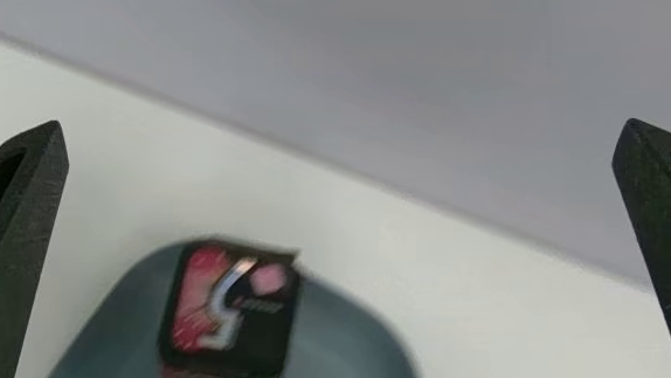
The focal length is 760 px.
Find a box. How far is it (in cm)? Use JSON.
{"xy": [237, 282], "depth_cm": 25.4}
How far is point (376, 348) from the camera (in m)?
0.33
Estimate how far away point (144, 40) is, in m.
0.36
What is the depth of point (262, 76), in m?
0.35
